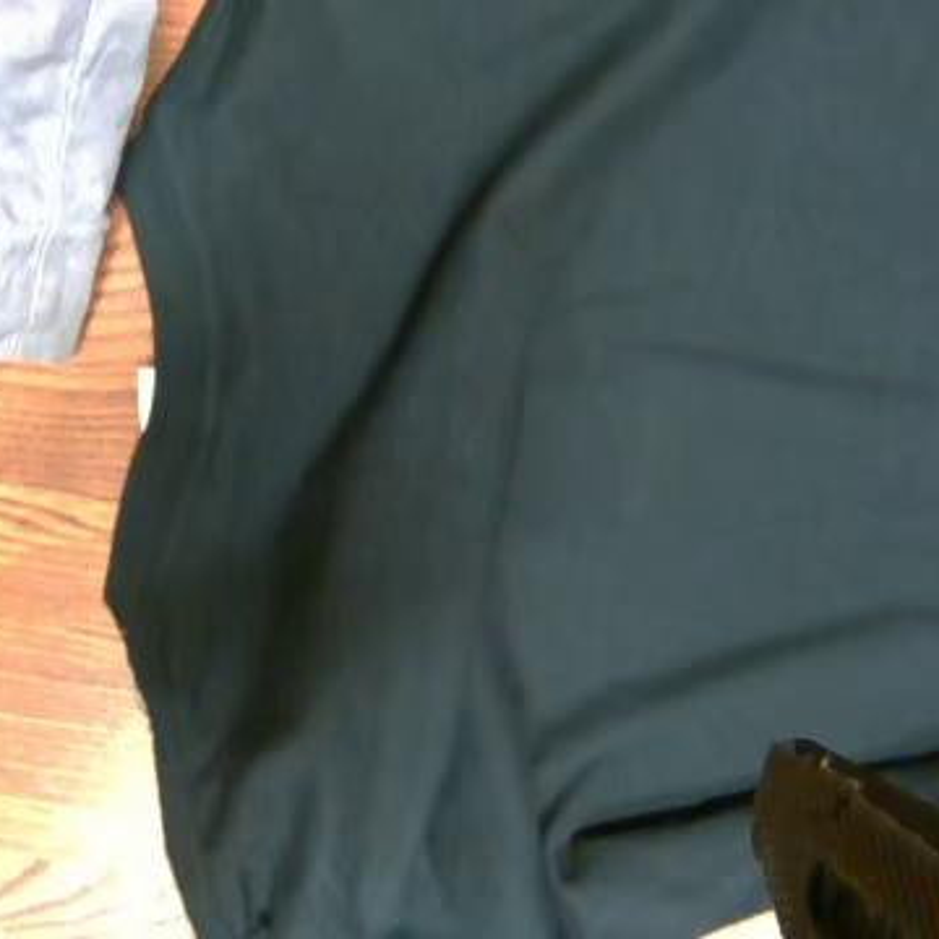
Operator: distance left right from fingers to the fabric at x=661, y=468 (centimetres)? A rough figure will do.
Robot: right: 12
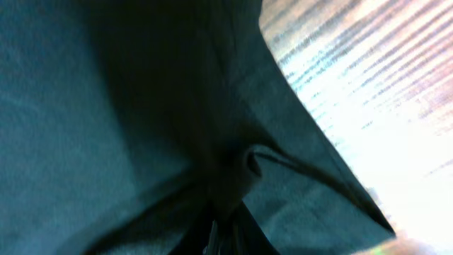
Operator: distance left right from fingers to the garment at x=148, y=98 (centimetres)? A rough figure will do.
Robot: left: 3
